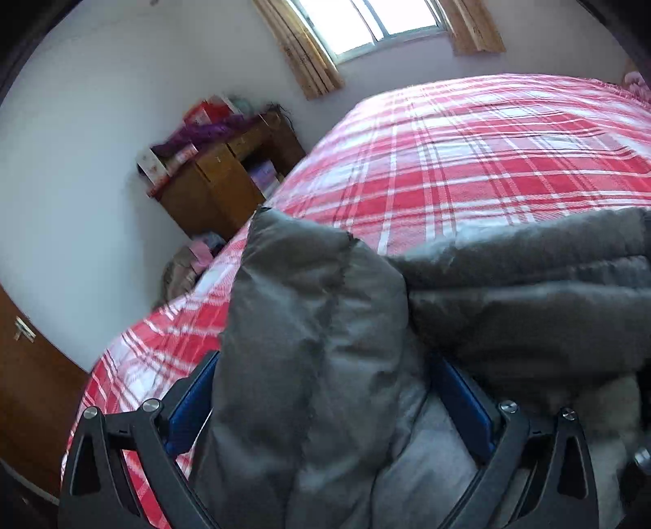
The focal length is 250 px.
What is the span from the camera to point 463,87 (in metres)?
0.540

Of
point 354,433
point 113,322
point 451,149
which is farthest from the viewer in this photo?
point 113,322

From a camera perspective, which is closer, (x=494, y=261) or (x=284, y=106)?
(x=494, y=261)

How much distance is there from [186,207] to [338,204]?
1.549m

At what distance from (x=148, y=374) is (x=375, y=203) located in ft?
1.038

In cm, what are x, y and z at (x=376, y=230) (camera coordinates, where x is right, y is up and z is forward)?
(4.2, 4.3, 21.1)

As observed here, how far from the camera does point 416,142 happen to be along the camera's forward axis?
0.307 m

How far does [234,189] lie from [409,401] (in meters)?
1.584

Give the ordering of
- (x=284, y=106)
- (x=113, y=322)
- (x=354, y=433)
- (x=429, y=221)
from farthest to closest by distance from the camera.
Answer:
1. (x=284, y=106)
2. (x=113, y=322)
3. (x=429, y=221)
4. (x=354, y=433)

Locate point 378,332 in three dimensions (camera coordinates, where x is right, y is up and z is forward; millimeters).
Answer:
(18, -18, 85)

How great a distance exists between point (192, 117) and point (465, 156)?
2191 millimetres

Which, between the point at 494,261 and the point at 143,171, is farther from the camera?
the point at 143,171

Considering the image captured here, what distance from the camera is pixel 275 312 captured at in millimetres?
82

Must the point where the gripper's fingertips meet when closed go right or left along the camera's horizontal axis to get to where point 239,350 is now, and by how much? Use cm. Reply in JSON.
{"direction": "left", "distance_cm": 2.9}

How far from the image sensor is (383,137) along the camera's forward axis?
38.4 cm

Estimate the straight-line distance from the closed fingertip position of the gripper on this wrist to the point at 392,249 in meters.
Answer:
0.096

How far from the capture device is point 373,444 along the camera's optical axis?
0.067 metres

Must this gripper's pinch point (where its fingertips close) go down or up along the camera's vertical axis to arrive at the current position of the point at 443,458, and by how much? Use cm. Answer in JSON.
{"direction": "down", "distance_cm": 2.2}

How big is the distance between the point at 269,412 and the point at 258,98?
8.086 feet

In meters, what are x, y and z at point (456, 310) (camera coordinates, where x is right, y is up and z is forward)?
(0.049, -0.011, 0.085)

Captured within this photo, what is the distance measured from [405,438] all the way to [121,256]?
5.936ft

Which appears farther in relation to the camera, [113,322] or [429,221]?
[113,322]

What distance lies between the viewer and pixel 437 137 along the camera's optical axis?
0.968ft

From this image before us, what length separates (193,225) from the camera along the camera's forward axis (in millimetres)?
1556

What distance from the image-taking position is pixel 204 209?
1405 mm

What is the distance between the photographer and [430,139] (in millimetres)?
298

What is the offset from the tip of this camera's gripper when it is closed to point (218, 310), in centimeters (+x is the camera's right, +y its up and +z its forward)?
(-11.2, 0.4, 10.9)
